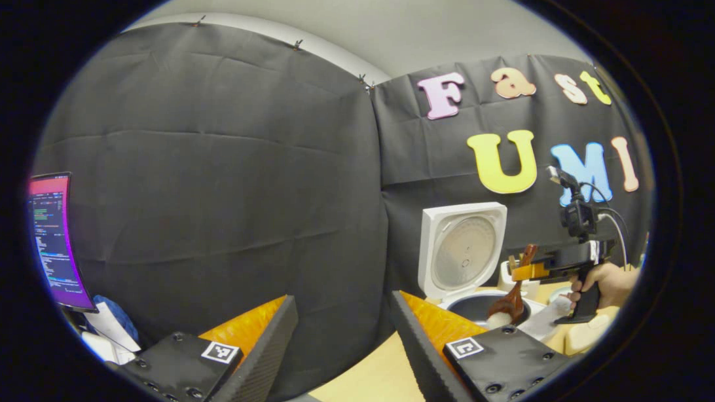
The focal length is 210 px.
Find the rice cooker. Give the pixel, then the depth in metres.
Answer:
[465,255], 0.479 metres

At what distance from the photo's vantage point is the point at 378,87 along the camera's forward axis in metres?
1.365

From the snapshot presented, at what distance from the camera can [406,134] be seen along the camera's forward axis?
3.929ft

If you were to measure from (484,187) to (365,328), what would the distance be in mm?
1075

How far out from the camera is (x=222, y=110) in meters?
0.564

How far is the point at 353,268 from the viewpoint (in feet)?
3.277

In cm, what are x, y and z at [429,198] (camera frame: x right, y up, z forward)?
(38.5, 1.9, 107.3)

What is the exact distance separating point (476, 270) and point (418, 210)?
63.3 cm

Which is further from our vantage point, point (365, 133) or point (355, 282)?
point (365, 133)

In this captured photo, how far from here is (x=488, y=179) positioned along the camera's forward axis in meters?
0.867

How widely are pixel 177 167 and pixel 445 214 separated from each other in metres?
0.737

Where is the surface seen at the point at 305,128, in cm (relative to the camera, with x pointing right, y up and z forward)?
(-23.0, 37.5, 87.6)

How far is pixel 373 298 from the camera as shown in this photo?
1086 mm

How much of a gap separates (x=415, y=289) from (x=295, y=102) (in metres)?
1.265

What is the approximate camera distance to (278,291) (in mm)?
673

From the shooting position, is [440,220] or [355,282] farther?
[355,282]

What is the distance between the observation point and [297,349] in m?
0.668
